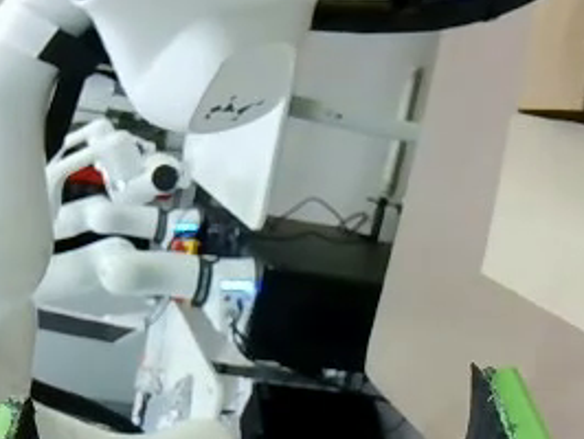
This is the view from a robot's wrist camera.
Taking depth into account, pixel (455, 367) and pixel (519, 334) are 11 centimeters apart.
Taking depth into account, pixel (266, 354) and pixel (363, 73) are 150 centimeters apart.
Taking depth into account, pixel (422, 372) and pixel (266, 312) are 101 centimeters apart.
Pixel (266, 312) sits 183 centimeters from the camera.
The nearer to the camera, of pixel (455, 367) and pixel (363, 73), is pixel (455, 367).
